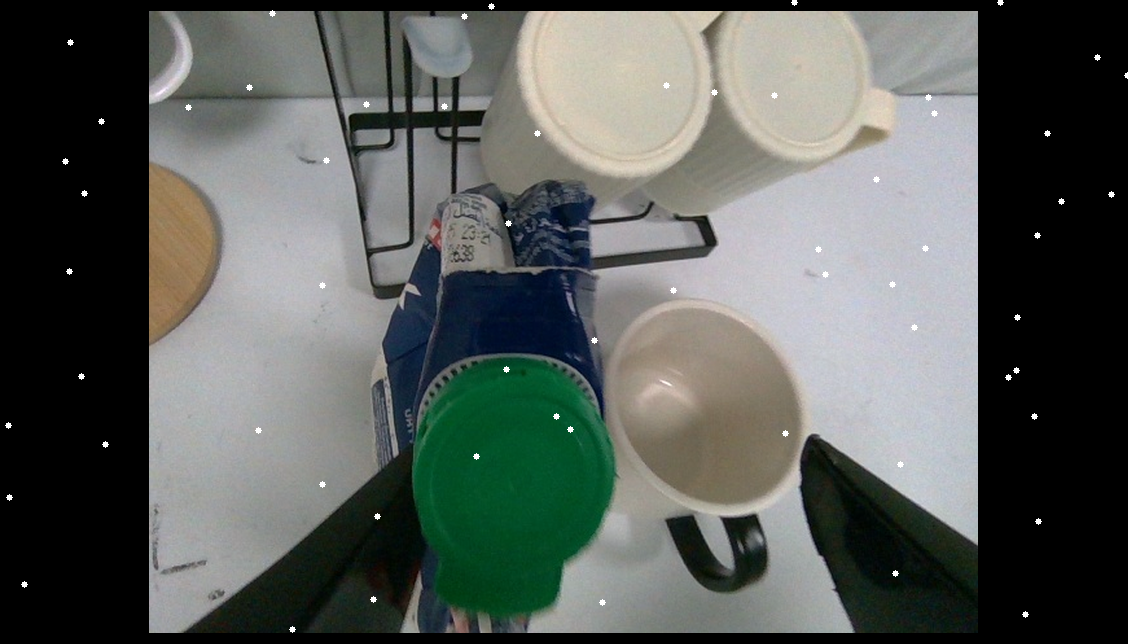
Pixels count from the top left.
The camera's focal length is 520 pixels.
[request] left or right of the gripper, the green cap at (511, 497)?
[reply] Left, no doubt.
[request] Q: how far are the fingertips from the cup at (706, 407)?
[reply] Close to 8.3 in.
